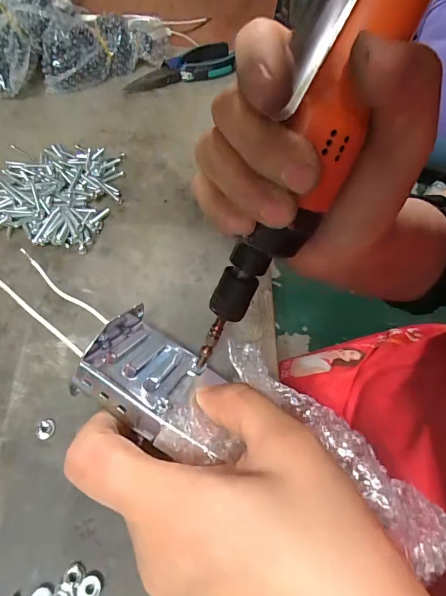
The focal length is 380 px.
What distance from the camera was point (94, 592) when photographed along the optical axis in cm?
16.9

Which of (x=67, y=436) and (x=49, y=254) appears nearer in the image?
(x=67, y=436)

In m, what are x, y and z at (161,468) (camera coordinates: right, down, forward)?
(-0.022, 0.059, 0.141)

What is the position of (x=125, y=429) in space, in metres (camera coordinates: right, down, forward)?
(-0.043, 0.056, 0.170)

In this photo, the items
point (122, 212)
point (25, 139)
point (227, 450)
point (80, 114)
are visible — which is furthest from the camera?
point (80, 114)

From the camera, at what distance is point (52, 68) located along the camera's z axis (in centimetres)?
35.9

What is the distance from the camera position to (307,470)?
144 mm

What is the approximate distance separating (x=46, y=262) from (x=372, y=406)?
1.012ft

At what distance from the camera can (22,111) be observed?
34.8cm

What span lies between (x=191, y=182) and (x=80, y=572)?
0.265m

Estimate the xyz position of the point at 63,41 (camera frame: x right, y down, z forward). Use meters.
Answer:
(-0.158, -0.254, 0.347)

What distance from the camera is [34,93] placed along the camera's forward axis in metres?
0.372

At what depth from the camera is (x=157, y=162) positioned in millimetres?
332

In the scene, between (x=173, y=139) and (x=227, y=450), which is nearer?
(x=227, y=450)

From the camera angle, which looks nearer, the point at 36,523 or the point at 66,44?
the point at 36,523

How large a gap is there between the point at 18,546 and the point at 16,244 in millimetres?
181

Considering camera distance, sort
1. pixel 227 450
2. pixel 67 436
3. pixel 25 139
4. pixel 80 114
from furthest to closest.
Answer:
pixel 80 114
pixel 25 139
pixel 67 436
pixel 227 450

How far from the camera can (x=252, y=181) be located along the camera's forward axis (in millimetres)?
136

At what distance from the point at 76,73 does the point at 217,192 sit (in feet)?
1.068

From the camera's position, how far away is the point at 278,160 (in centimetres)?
13.1

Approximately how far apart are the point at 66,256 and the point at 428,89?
0.757 ft

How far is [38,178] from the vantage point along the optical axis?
28.6cm

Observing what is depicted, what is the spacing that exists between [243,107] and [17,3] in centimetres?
37.9
